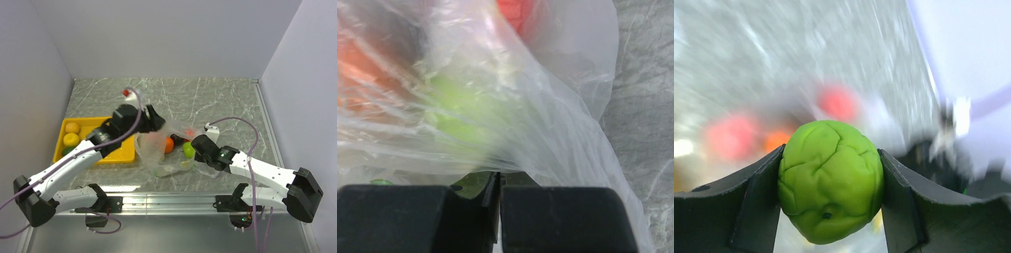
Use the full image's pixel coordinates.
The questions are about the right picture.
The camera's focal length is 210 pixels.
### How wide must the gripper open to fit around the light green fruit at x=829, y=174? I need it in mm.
57 mm.

